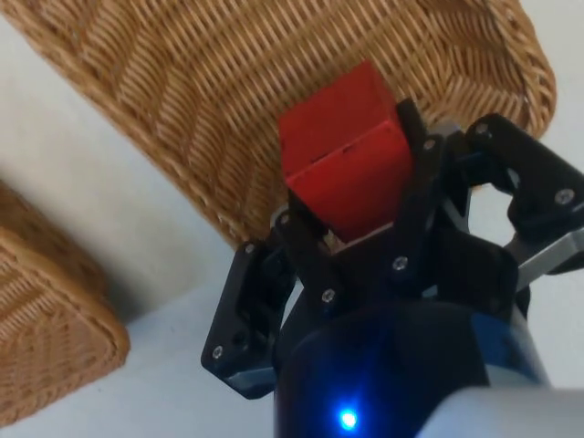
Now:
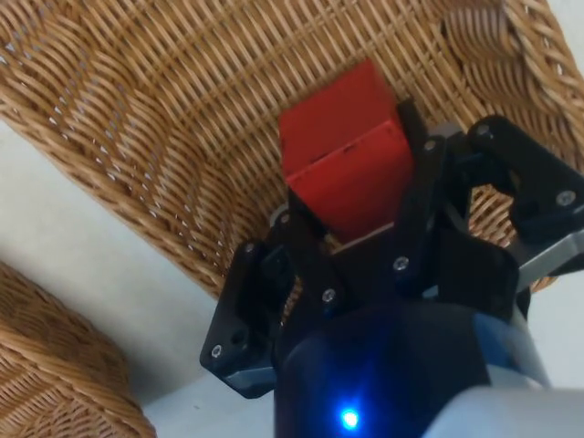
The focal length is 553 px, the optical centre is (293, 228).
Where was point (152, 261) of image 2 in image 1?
[128, 173]
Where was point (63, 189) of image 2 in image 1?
[43, 95]
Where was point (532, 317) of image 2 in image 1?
hidden
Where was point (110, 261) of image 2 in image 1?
[88, 172]
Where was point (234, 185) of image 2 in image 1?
[202, 91]
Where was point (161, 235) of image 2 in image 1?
[129, 120]
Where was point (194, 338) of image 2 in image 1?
[169, 256]
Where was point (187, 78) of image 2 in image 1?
out of view
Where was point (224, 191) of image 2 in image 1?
[191, 94]
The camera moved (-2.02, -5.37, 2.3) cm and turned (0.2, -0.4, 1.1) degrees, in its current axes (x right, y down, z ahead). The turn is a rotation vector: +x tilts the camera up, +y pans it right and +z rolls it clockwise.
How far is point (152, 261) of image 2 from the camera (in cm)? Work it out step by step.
Same point in image 1: (128, 173)
Lens distortion: small
Without the rotation = (128, 173) rotated by (-0.2, 0.4, -1.1) degrees = (131, 178)
Disparity in y = 178 − 261 = -83 px
Pixels from centre = 178 − 228 = -50 px
Depth = (focal length × move down − pixels from centre × move ahead) / disparity = (553 × (-5.37) − (-50) × 2.3) / (-83) = (-2969.61 − (-115)) / (-83) = -2854.61 / (-83) = 34.4 cm
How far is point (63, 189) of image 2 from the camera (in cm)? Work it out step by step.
Same point in image 1: (43, 95)
Lens distortion: small
Without the rotation = (43, 95) rotated by (-0.2, 0.4, -1.1) degrees = (45, 102)
Disparity in y = 102 − 189 = -87 px
Pixels from centre = 102 − 228 = -126 px
Depth = (focal length × move down − pixels from centre × move ahead) / disparity = (553 × (-5.37) − (-126) × 2.3) / (-87) = (-2969.61 − (-289.8)) / (-87) = -2679.81 / (-87) = 30.8 cm
